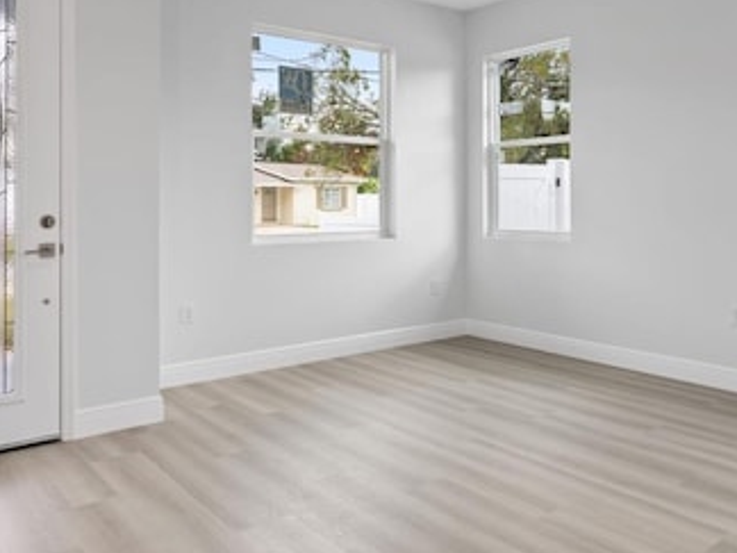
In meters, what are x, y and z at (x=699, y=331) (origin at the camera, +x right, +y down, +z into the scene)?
(2.23, 0.35, 4.56)

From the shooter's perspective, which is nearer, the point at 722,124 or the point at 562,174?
the point at 722,124

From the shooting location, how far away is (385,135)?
5.65m

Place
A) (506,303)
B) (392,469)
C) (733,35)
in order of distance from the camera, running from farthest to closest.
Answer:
(506,303) > (733,35) > (392,469)

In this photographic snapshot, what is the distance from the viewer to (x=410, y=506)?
110 inches

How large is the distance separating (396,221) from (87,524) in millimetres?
3641

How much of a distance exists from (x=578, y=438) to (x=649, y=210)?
2031mm

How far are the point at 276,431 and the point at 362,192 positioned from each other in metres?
2.50

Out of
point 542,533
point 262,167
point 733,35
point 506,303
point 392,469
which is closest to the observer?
point 542,533

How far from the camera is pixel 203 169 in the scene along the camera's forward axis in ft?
15.2

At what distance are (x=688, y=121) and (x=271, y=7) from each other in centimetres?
306

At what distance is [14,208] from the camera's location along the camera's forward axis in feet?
10.8

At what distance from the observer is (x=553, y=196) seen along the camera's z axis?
18.0 feet

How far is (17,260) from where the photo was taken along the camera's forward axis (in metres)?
3.34

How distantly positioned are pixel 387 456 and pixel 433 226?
3018 millimetres

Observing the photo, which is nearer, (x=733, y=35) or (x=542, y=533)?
(x=542, y=533)

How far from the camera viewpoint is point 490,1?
5.67 meters

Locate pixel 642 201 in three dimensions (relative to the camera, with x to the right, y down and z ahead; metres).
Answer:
(1.98, -0.55, 4.83)

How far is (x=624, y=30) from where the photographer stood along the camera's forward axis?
480cm

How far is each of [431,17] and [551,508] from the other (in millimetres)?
4429

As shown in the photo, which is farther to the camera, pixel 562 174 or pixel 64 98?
pixel 562 174

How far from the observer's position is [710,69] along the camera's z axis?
4.35 m

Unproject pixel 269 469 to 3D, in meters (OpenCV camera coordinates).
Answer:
(-0.45, 0.87, 3.17)
